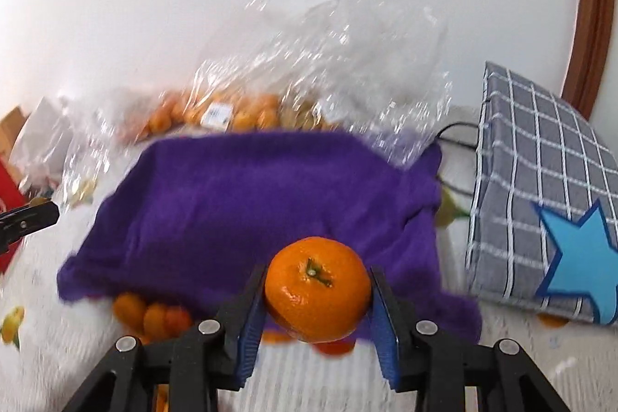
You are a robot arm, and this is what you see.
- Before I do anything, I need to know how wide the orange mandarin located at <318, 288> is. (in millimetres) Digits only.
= 43
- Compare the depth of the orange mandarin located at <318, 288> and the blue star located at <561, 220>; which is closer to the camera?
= orange mandarin
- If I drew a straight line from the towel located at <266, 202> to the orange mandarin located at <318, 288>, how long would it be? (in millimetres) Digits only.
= 196
